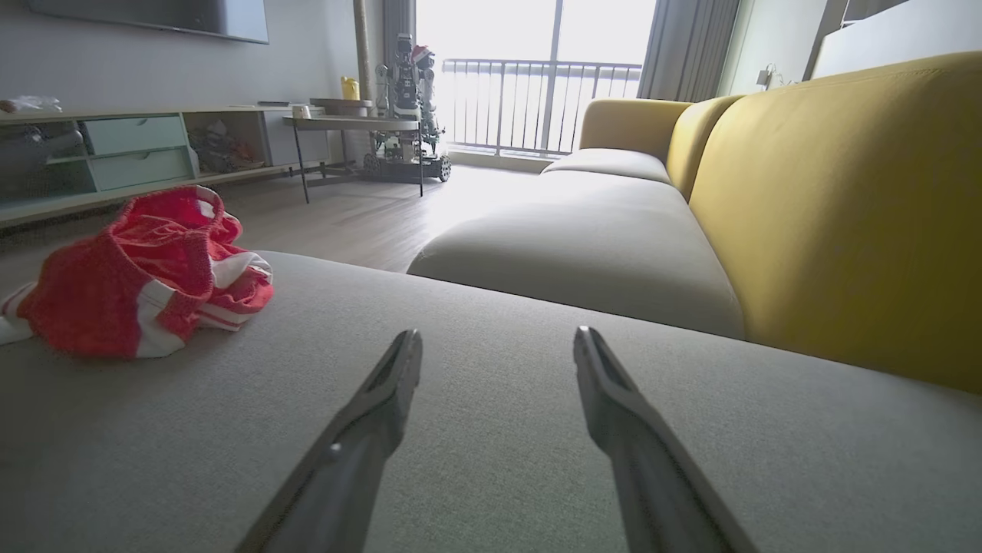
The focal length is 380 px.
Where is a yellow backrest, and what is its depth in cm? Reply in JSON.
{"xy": [837, 202], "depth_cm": 43.9}
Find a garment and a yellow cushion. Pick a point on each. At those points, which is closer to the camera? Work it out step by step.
Garment: at (151, 279), depth ≈ 27.5 cm
Yellow cushion: at (700, 116), depth ≈ 153.7 cm
Compare the depths: 27.5 < 153.7
Closer: garment
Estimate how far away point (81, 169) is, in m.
1.556
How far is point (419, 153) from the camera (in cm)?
280.7
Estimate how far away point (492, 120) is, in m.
3.887
